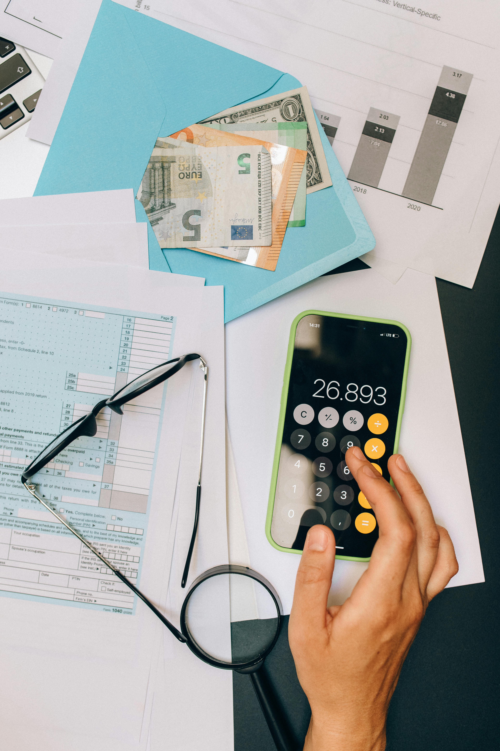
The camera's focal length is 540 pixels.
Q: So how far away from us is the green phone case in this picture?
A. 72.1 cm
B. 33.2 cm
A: B
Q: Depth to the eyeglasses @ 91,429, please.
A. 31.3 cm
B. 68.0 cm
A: A
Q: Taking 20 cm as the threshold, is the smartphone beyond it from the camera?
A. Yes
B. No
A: A
